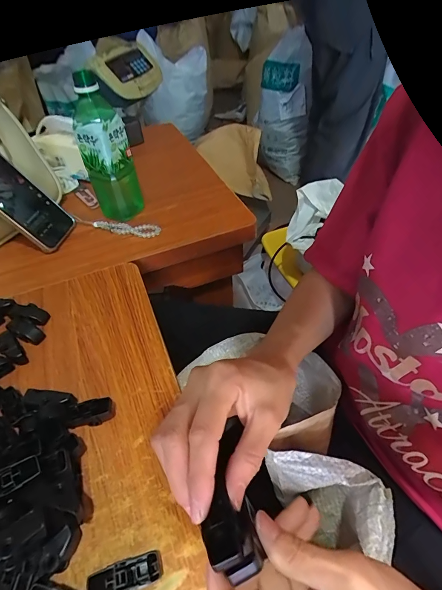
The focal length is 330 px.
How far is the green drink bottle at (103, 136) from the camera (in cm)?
50.7
